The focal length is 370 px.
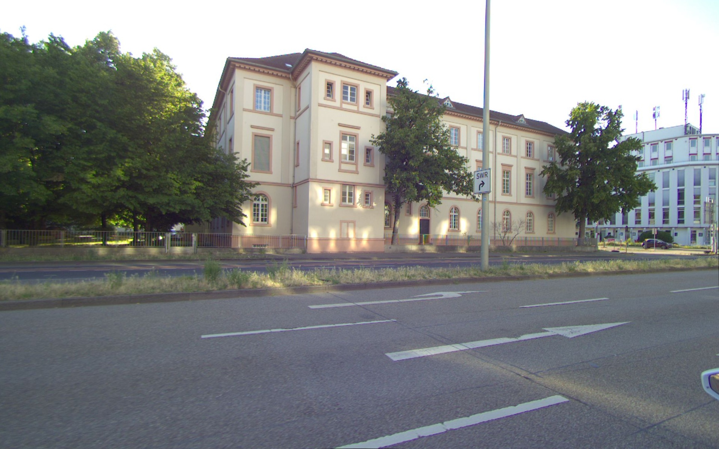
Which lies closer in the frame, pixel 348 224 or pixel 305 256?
pixel 305 256

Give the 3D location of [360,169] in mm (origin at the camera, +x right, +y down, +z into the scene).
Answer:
(-169, -3983, 26445)

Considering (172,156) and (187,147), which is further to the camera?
(187,147)

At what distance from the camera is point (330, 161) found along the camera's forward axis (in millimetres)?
25335

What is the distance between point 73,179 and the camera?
18.0 meters

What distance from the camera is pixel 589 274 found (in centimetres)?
1293

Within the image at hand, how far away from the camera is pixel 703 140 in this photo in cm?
7458

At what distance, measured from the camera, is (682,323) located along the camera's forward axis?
6.23m

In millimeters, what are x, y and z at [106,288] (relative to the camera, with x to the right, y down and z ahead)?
(-4891, 1128, 7051)

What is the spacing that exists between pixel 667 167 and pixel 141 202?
93.3 m

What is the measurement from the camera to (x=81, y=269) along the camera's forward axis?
1252 cm

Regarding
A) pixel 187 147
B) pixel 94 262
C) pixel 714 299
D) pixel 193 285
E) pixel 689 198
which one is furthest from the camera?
pixel 689 198

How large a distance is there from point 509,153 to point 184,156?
3167 centimetres

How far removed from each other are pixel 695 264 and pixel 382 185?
17.9 m

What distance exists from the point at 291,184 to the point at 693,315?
24321mm

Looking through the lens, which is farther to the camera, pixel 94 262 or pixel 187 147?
pixel 187 147

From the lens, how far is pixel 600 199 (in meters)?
36.7

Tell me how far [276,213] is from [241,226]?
269cm

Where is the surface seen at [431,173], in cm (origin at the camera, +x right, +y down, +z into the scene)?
(502, -374, 2675)

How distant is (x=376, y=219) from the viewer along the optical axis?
2692 centimetres

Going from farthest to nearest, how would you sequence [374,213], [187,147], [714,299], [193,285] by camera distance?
[374,213] → [187,147] → [714,299] → [193,285]

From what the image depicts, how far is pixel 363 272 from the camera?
32.4 feet

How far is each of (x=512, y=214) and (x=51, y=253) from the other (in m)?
37.9
